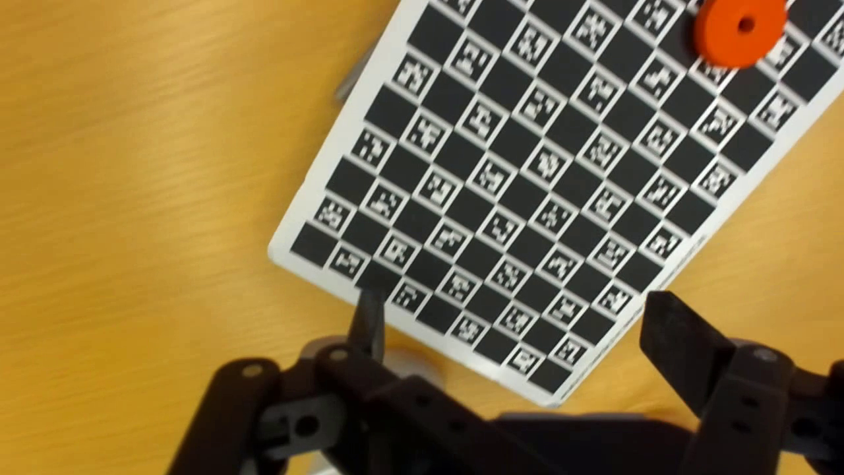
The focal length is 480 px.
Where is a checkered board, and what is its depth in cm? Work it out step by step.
Position in the image: (546, 152)
Edges: (382, 36), (723, 221)
Span in pixels = √((723 - 382)² + (221 - 36)²) = 388 px
Actual span ≈ 20.0 cm
Distance from the camera = focal length · actual span / span in pixels = 480 · 20.0 / 388 = 24.7 cm
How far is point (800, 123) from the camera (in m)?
0.238
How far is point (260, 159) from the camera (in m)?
0.266
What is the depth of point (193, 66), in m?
0.252
